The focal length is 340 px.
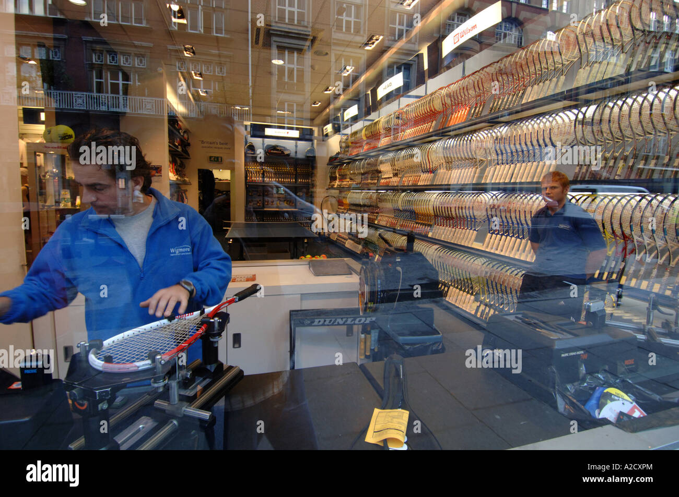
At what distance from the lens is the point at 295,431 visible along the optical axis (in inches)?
33.1

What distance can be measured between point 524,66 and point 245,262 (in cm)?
247

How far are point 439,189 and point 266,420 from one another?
281cm

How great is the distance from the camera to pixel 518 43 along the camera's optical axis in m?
2.53

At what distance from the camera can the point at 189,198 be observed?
78.3 inches

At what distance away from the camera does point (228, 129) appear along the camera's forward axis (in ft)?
9.73

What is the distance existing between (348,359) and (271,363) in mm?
511

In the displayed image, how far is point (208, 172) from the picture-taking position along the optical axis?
2777mm

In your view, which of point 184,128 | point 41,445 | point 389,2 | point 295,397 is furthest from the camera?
point 389,2

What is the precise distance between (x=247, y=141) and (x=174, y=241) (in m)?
2.22

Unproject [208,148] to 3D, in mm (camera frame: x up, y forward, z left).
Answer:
(814, 2789, 1067)

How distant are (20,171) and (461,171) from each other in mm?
2753

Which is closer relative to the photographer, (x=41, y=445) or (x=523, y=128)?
(x=41, y=445)

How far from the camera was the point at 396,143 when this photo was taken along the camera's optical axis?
4.00 metres

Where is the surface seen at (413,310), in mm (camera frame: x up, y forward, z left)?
(-411, 2281, -493)

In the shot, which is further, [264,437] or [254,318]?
[254,318]

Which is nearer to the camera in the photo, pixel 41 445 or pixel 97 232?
pixel 41 445

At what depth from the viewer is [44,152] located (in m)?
1.18

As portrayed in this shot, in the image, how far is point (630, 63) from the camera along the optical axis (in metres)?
1.75

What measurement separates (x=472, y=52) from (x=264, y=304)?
109 inches

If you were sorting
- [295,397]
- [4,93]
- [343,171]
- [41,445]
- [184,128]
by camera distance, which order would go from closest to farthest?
[41,445]
[295,397]
[4,93]
[184,128]
[343,171]

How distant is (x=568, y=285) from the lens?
212 centimetres

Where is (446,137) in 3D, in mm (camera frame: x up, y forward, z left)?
(1036, 3199, -1004)
